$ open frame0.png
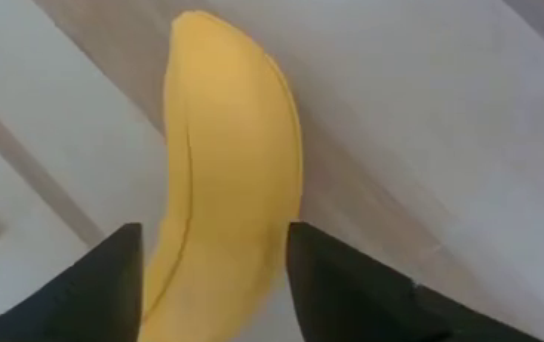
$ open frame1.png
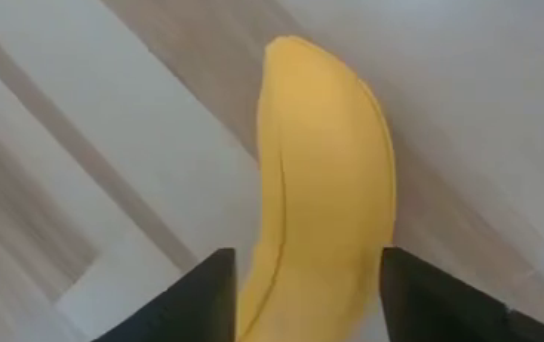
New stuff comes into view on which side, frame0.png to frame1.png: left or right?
left

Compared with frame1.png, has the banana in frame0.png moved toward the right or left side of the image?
left

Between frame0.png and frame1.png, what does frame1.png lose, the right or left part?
right

